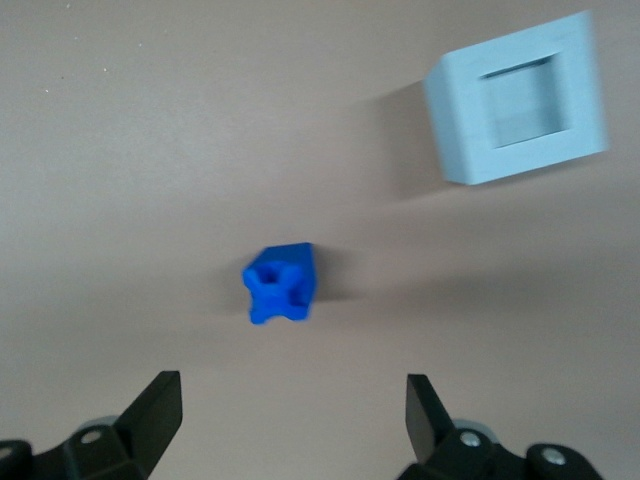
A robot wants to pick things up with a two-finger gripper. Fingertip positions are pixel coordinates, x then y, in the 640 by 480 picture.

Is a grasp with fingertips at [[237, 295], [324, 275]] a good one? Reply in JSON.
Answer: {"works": true}

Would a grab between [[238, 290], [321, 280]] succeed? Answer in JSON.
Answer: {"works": true}

